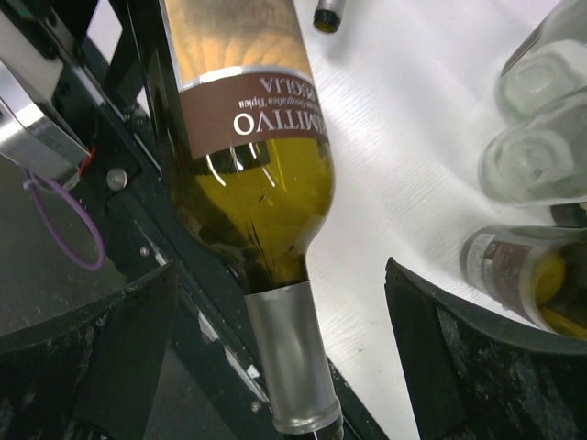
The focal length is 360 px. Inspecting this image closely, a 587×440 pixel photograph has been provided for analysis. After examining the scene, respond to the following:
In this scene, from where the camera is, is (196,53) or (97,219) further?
(97,219)

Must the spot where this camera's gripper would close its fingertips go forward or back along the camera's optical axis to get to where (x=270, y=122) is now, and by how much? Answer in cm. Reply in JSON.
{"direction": "back", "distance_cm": 2.1}

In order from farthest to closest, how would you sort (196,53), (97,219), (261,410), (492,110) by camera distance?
(97,219)
(261,410)
(492,110)
(196,53)

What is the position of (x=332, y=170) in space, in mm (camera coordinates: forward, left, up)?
(152, -15, 22)

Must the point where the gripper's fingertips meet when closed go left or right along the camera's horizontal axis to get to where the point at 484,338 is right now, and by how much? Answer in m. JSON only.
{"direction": "right", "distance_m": 0.045}

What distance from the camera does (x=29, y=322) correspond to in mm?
503

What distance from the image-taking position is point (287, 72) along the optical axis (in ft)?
0.448

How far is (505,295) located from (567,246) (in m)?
0.062

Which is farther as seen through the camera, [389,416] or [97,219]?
[97,219]

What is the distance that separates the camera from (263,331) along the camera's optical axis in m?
0.137

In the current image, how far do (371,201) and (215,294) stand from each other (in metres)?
0.224

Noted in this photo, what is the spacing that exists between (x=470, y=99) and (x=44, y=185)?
55.7 centimetres

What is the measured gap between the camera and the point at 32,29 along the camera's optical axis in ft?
0.550

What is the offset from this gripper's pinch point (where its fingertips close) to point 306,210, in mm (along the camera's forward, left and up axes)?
(-13, -10, 24)

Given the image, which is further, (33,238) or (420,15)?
(33,238)

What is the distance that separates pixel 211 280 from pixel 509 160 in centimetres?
35.0

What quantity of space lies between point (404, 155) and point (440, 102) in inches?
2.72

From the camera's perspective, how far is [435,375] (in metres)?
0.097

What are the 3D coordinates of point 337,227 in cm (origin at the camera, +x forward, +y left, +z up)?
(42.0, -4.8, -0.7)

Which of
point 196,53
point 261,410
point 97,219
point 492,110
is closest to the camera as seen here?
point 196,53

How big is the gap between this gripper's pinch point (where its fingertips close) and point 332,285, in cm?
28.3

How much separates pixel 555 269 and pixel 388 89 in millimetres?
265

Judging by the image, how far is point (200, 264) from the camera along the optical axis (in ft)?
1.496

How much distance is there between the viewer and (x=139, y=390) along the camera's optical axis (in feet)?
0.360

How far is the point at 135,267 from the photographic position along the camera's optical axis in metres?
0.471

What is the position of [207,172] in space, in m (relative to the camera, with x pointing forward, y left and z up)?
(0.127, 0.031, 0.017)

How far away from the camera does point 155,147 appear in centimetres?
46.7
